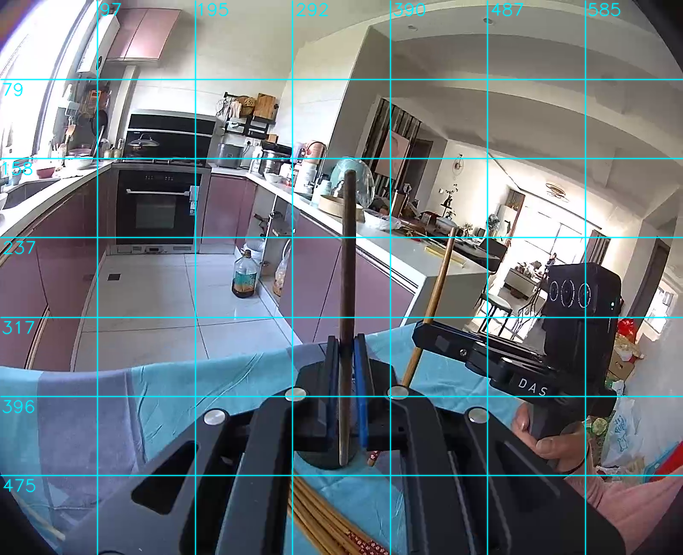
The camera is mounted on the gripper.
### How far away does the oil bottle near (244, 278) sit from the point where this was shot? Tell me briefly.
Close to 67.4 inches.

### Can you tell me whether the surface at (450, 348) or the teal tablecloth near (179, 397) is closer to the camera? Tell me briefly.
The surface at (450, 348) is closer to the camera.

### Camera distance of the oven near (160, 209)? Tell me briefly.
That's 68.0 inches.

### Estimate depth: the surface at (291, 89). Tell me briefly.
Roughly 83.8 inches.

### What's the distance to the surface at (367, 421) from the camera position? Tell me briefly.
2.8 inches from the camera.

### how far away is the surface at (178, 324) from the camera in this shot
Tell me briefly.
It's roughly 51.4 inches from the lens.

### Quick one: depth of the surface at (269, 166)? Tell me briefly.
About 72.6 inches.

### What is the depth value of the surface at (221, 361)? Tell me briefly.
It's 13.7 inches away.

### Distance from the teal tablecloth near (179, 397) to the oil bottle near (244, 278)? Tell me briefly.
The distance is about 60.1 inches.

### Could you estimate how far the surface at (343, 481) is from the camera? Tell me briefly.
That's 9.5 inches.

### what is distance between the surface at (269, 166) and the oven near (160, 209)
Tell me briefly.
Around 39.0 inches, point to point.

